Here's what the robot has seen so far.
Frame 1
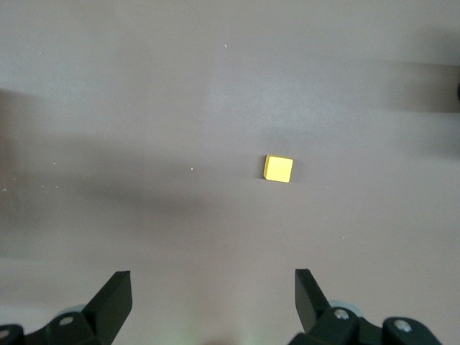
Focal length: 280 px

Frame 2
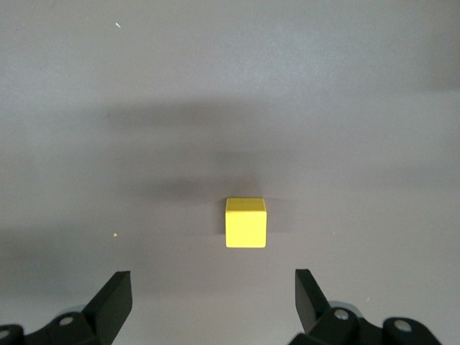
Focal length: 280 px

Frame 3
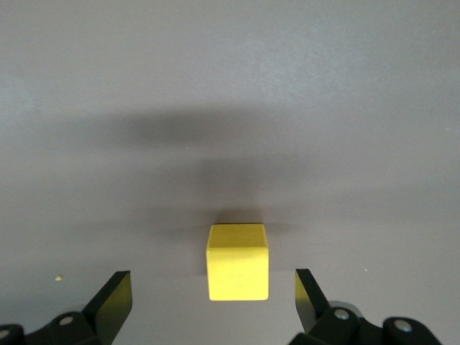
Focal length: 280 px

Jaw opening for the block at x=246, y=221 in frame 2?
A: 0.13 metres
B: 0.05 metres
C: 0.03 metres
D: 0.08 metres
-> B
